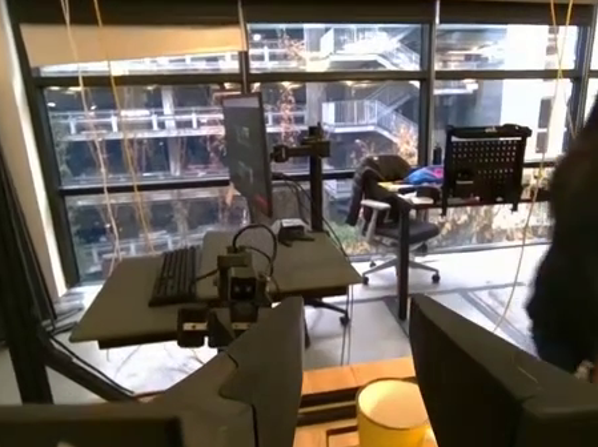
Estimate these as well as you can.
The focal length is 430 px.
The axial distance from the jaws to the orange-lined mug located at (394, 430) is 276 mm.
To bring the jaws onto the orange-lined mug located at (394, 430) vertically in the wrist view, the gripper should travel 309 mm down.
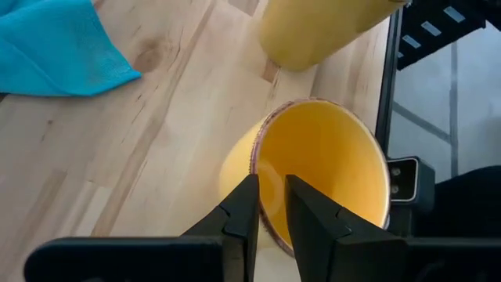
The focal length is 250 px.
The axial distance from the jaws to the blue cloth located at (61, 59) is 87 mm.
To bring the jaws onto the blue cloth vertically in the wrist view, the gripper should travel 50 mm up.
